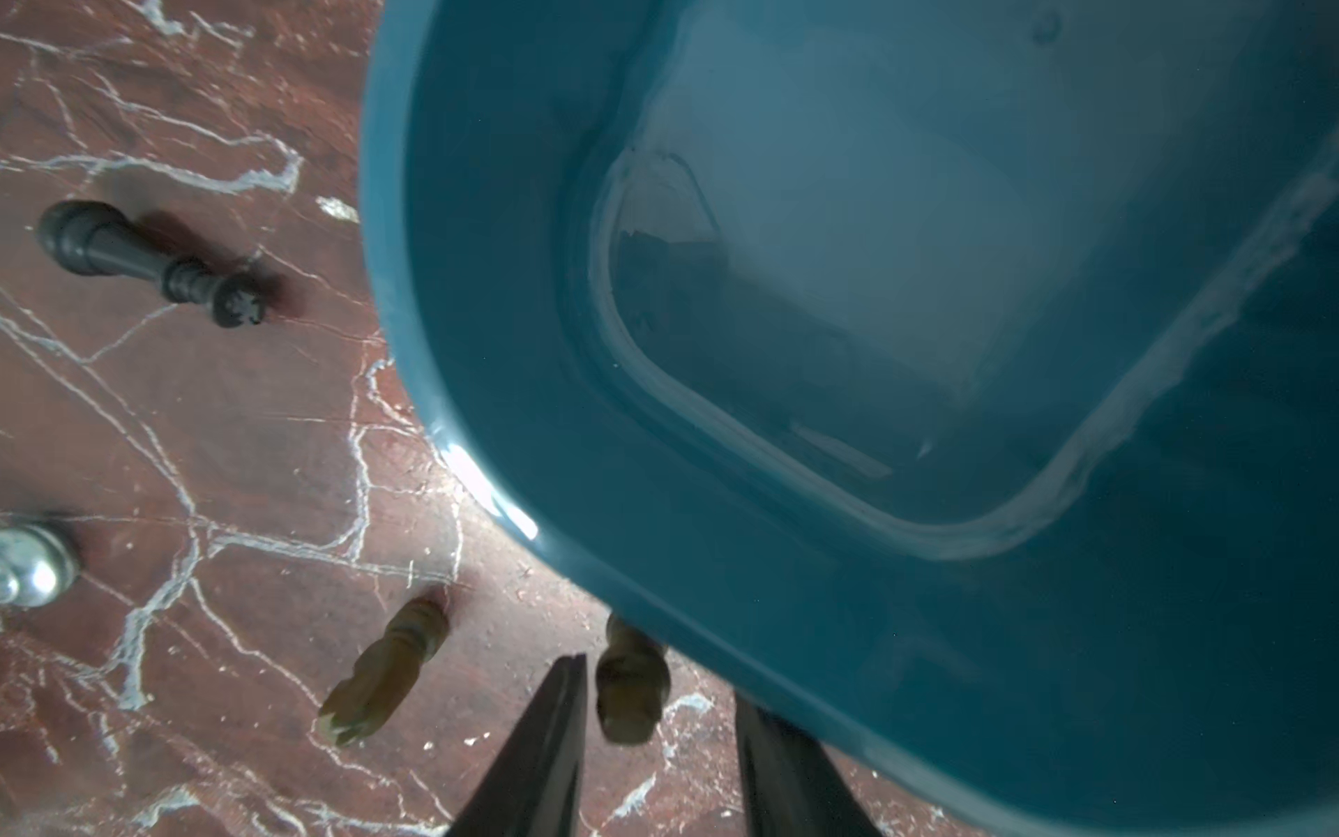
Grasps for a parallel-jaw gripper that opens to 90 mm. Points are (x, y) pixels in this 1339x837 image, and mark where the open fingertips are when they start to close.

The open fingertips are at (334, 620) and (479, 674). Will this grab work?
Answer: Yes

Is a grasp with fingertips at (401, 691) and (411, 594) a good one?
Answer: Yes

